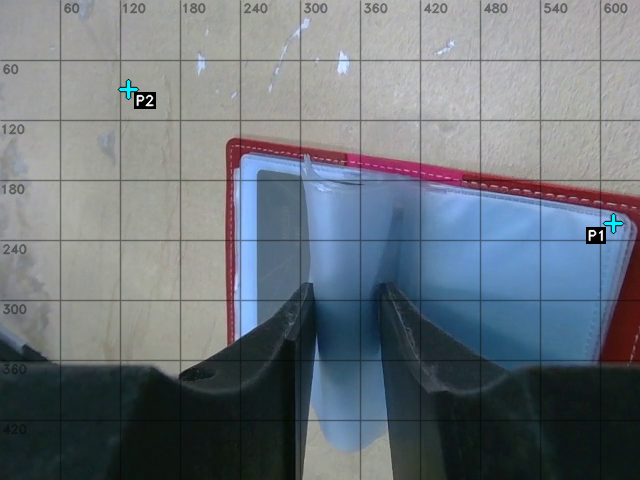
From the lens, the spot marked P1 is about 0.110 m away.
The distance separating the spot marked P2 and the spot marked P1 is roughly 0.216 m.
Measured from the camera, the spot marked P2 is 0.220 m away.
